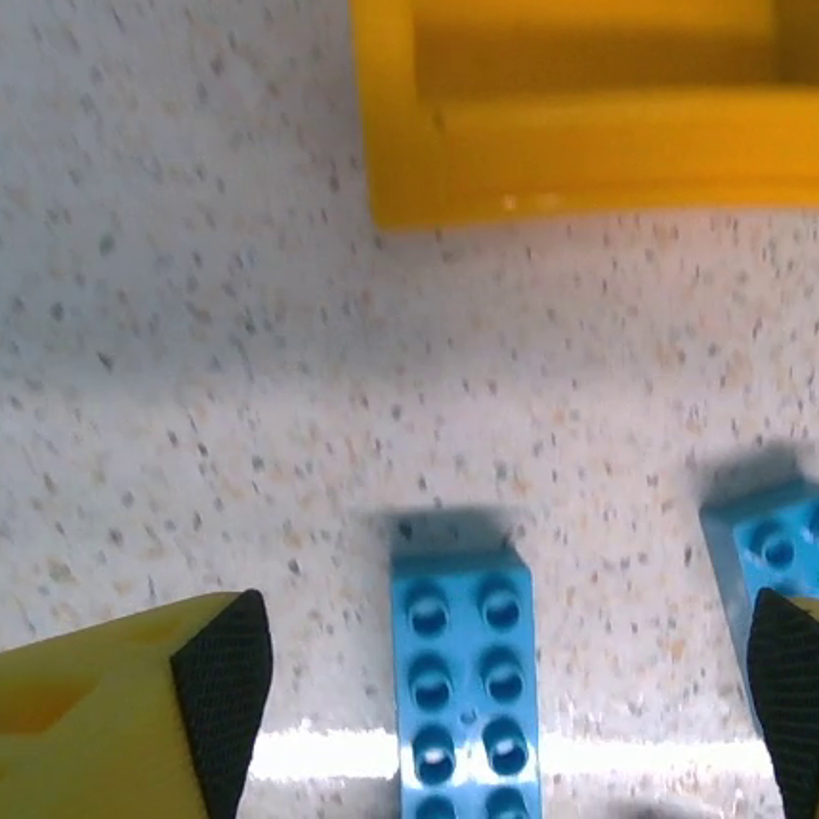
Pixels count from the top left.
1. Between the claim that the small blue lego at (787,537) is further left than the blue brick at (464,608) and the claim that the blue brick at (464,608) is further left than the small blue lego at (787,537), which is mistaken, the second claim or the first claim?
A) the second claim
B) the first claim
B
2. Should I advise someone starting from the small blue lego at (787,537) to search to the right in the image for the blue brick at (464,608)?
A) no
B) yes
A
